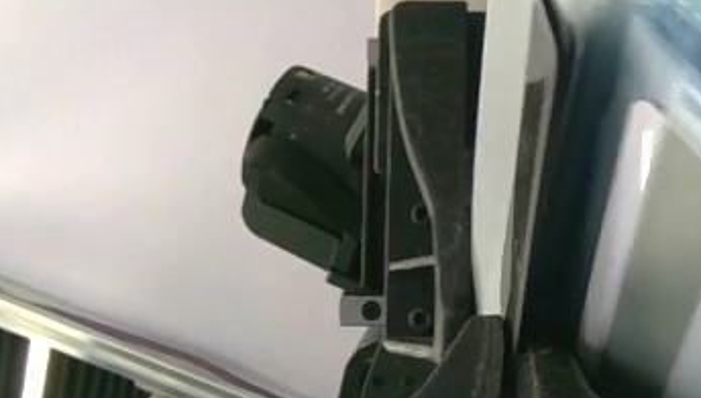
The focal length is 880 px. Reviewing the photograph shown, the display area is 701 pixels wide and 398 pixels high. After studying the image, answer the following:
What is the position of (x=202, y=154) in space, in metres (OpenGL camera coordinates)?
(-0.114, 0.036, -0.751)

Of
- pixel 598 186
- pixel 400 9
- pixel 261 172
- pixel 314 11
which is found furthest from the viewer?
pixel 314 11

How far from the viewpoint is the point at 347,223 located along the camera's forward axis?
348 millimetres

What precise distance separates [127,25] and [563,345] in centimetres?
64.7

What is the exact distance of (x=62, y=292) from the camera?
0.85 m

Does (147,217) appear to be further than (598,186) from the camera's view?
Yes

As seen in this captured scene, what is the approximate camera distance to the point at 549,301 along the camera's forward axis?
13.3 centimetres

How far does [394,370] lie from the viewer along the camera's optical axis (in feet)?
1.15

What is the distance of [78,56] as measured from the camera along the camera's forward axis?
756 millimetres

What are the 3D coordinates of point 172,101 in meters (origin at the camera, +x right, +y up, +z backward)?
(-0.136, 0.077, -0.742)

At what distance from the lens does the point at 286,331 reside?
79.0cm

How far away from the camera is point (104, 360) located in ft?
2.76

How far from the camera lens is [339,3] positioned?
0.67m

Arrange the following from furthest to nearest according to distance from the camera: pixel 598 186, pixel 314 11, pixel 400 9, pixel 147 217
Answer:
1. pixel 147 217
2. pixel 314 11
3. pixel 400 9
4. pixel 598 186

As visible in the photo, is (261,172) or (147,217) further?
(147,217)

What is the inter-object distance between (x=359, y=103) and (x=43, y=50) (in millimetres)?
490

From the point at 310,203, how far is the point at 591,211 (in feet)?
0.77

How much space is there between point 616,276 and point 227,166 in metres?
0.64

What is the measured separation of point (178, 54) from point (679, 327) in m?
0.65

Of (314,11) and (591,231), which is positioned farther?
(314,11)

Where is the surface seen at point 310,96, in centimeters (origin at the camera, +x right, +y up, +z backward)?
(-1.3, 3.9, -34.8)

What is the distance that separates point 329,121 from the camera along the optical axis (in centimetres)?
34.2

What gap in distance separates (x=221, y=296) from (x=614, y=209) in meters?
0.70
